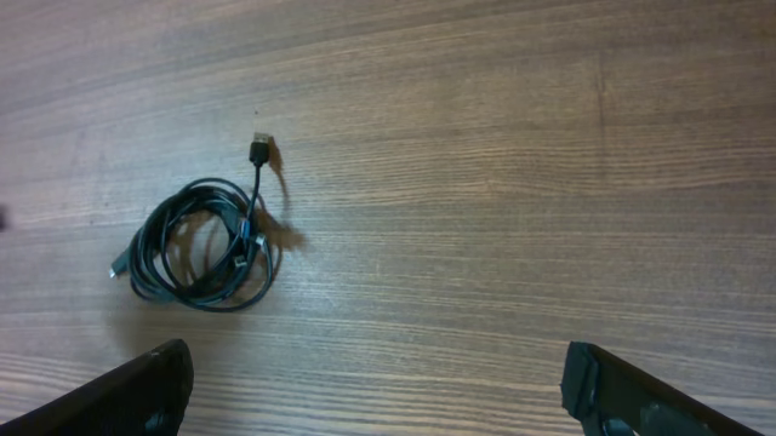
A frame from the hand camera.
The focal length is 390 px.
Tell me the along-axis distance from the gripper's tips to the small plug at (260, 145). I need it in millimeters. Number only.
244
What is the lateral distance, with direction, from the gripper tips to the small plug at (260, 145) (millimeters)? Number only. Use signs: + is right.
-103
